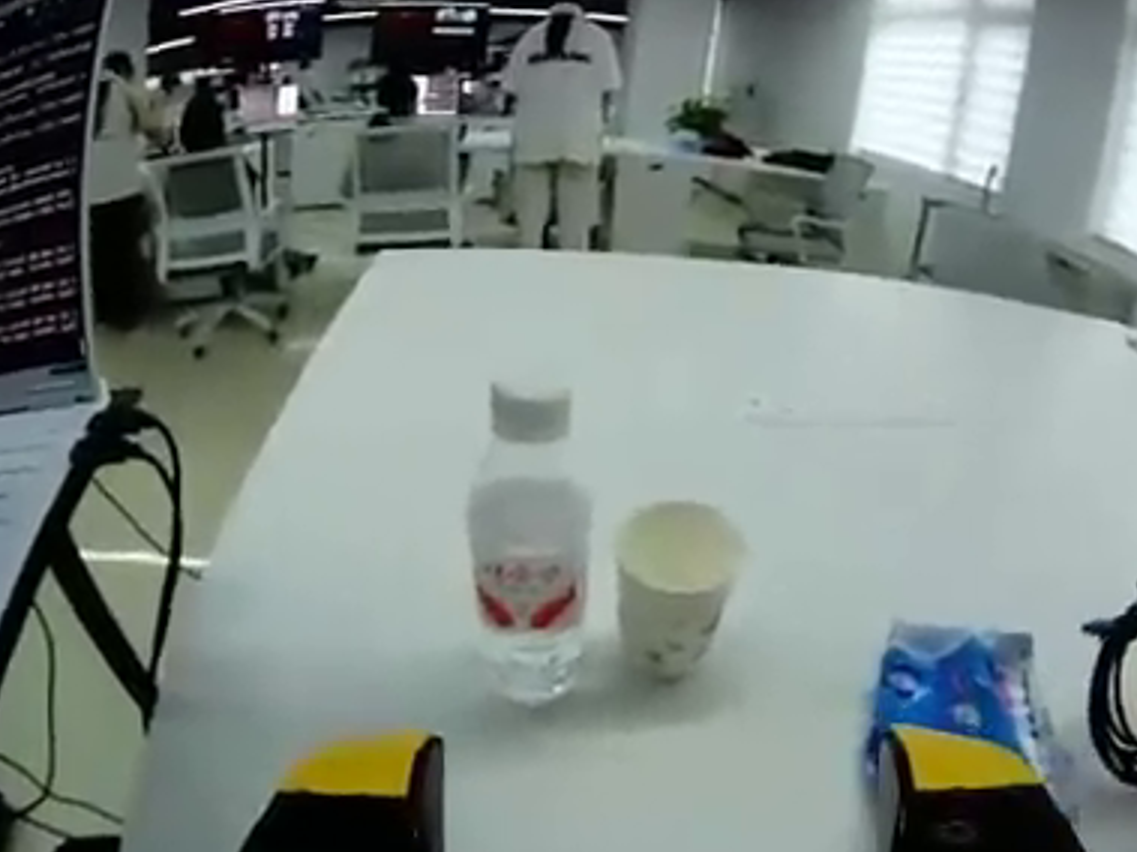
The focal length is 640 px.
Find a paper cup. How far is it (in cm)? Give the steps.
Location: (682, 553)
Edge pixels: (637, 666), (695, 505)
Apparent size = √((695 - 637)² + (666 - 505)²) = 171 px
True size ≈ 9.4 cm
Depth = focal length × true size / apparent size = 640 × 9.4 / 171 = 35.2 cm
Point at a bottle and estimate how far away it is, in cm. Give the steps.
Location: (529, 511)
Edge pixels: (472, 544), (586, 544)
Apparent size = 586 - 472 = 114 px
True size ≈ 4.9 cm
Depth = focal length × true size / apparent size = 640 × 4.9 / 114 = 27.5 cm
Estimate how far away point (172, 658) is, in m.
0.287
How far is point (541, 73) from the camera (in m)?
2.302
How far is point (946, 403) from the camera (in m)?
0.735
